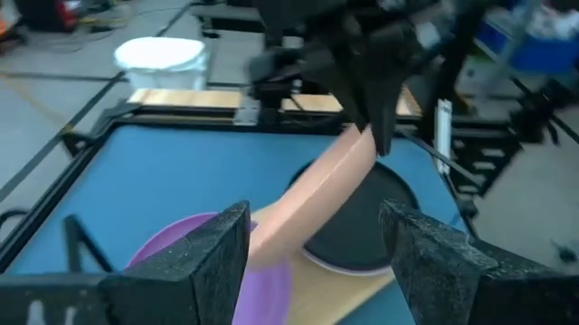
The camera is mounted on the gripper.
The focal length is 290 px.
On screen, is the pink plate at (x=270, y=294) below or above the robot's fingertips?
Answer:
Below.
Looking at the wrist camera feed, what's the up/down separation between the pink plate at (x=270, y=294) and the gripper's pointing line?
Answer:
Down 8 inches.
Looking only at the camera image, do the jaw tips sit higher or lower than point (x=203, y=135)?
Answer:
Lower.
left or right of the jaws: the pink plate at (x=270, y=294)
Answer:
Left.
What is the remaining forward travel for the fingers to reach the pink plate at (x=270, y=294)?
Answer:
Approx. 7 inches.
